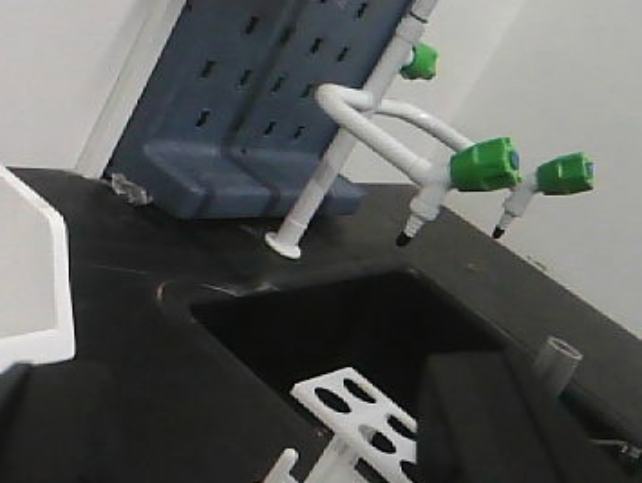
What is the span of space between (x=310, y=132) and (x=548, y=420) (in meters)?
1.045

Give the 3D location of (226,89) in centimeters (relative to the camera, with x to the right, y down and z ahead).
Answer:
(-10.0, -16.0, 94.4)

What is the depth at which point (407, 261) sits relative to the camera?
3.835ft

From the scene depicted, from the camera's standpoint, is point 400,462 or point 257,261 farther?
point 257,261

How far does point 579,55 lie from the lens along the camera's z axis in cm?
146.6

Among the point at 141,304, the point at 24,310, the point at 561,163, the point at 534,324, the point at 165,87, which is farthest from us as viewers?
the point at 534,324

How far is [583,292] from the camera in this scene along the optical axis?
1490 millimetres

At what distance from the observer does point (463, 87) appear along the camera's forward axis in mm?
1533

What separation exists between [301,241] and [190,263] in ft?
0.750

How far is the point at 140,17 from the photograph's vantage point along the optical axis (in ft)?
2.678

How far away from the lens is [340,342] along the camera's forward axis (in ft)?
3.448

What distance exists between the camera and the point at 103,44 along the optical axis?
80.2cm

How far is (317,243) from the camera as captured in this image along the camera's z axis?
1.056 meters

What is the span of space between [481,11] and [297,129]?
467mm

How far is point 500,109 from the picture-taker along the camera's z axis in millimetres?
1538

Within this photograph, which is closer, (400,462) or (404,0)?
(400,462)

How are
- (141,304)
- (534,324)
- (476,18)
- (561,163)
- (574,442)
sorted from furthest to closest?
(476,18), (534,324), (561,163), (141,304), (574,442)

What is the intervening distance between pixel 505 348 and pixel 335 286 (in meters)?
0.263

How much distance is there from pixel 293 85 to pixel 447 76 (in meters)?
0.483

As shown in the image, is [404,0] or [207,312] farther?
[404,0]

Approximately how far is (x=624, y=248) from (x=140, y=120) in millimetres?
887

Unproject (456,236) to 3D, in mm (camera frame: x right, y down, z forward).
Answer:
(210, -7, 1419)

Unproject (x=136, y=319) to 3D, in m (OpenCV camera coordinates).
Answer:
(-0.141, 0.060, 0.685)
